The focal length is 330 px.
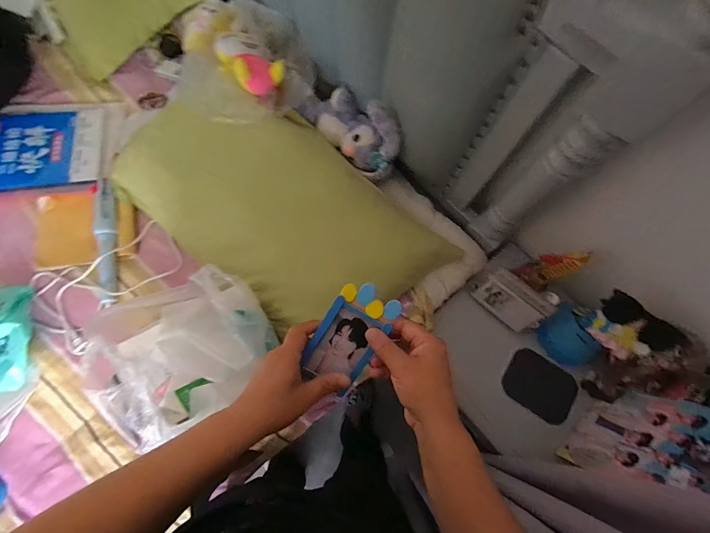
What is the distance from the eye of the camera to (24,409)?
24.00 inches

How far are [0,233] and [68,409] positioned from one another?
0.39 meters

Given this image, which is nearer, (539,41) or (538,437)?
(539,41)

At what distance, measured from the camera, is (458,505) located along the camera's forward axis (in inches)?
11.36

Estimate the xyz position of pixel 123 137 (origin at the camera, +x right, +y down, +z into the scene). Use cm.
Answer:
(-54.7, -30.5, 78.8)

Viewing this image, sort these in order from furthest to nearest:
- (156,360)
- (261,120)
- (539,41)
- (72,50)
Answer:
(72,50) → (261,120) → (156,360) → (539,41)

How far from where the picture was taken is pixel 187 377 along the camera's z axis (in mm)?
580

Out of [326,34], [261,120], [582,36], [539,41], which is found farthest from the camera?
[261,120]

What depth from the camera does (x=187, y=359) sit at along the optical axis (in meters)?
0.57

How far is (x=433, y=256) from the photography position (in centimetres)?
73.5

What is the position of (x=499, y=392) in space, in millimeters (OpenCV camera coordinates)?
(326, 283, 750)

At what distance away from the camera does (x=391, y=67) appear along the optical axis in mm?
630

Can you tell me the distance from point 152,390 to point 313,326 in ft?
1.30

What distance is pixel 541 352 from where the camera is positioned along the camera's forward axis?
0.74 meters

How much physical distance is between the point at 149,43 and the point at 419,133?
745 millimetres

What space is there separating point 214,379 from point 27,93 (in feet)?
2.89

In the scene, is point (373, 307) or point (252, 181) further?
point (252, 181)

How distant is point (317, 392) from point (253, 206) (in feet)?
1.57

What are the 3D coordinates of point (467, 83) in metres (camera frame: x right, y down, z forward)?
(0.195, -0.318, 0.580)

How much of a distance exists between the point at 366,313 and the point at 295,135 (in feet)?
1.78

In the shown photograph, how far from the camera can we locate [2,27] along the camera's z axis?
0.75 metres

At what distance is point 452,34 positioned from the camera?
53.5cm

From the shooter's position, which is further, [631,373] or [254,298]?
[631,373]
